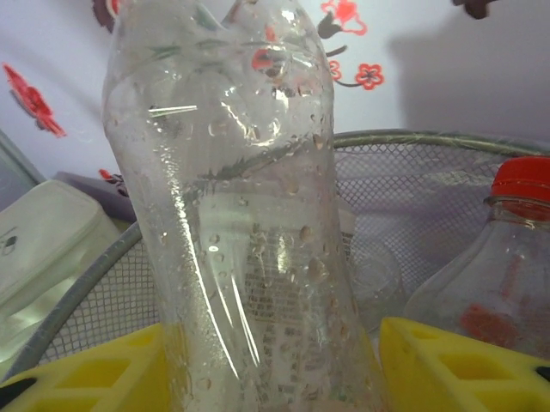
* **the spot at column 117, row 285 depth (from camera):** 16 centimeters
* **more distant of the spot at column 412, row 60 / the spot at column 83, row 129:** the spot at column 83, row 129
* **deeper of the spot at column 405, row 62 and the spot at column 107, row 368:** the spot at column 405, row 62
